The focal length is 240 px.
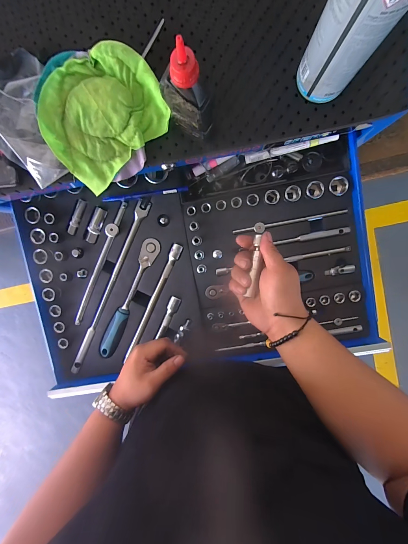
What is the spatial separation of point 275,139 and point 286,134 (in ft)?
0.053

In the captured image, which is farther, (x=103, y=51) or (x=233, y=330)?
(x=233, y=330)

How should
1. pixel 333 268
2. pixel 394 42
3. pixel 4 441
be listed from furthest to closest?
1. pixel 4 441
2. pixel 333 268
3. pixel 394 42

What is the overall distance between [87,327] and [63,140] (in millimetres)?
320

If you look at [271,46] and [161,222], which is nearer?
[271,46]

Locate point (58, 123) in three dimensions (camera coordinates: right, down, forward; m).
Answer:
(-0.193, -0.198, 0.322)

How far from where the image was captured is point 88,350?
1.563 ft

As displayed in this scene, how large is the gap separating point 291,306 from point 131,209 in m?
0.312

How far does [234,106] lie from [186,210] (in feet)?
0.549

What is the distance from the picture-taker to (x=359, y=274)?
1.374ft

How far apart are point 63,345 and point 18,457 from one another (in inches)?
72.30

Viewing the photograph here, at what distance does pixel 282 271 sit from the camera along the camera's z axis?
307 mm

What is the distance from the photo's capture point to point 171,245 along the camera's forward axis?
439 millimetres

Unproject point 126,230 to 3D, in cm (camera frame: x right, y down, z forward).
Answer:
(-14.0, -7.4, 43.9)

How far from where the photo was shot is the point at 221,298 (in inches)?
17.43

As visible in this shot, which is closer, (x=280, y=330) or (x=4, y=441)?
(x=280, y=330)

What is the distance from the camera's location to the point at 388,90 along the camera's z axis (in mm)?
315

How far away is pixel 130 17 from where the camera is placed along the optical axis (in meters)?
0.318

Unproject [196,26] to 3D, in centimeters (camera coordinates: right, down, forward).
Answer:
(-1.0, -32.0, 31.6)

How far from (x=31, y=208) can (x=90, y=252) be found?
0.123 metres

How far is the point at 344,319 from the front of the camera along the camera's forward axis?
0.429 metres

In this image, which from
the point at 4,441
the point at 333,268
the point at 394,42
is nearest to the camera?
the point at 394,42

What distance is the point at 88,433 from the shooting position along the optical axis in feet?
1.153
